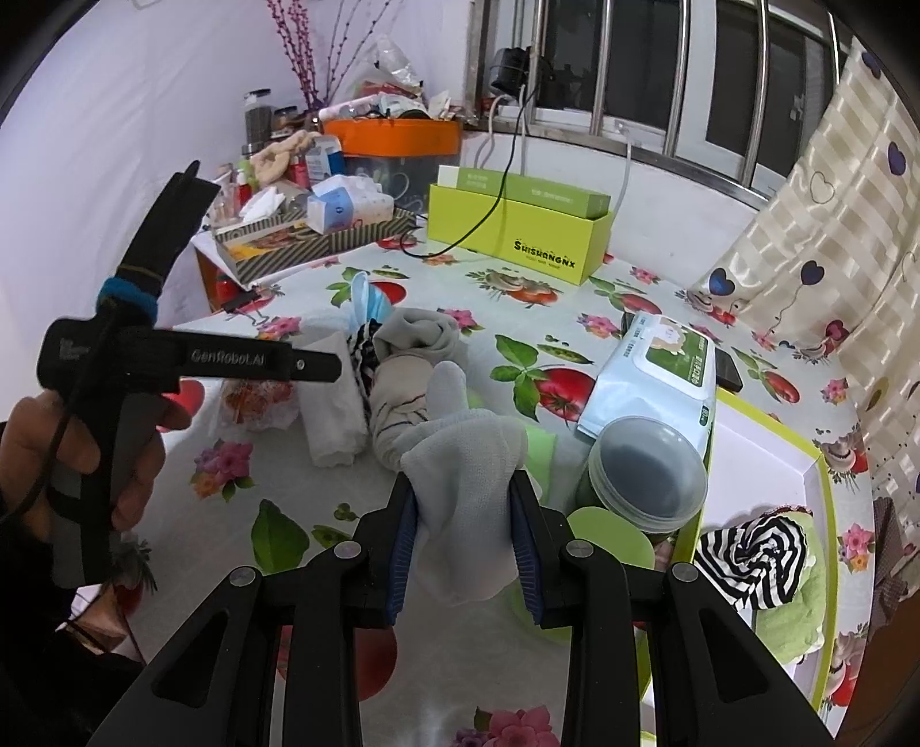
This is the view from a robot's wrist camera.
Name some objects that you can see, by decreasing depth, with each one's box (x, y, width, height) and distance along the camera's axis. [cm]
1. orange storage box: [324, 118, 138, 96]; 55.2 cm
2. tissue pack: [306, 175, 88, 59]; 51.3 cm
3. yellow-green cardboard box: [427, 184, 187, 100]; 43.8 cm
4. black smartphone: [621, 311, 122, 83]; 31.7 cm
5. black white striped cloth: [348, 319, 33, 102]; 24.6 cm
6. gray rolled sock: [373, 309, 93, 57]; 23.7 cm
7. green cloth: [467, 390, 90, 113]; 23.5 cm
8. wet wipes pack: [578, 312, 138, 144]; 21.6 cm
9. green round lid: [509, 507, 146, 137]; 13.2 cm

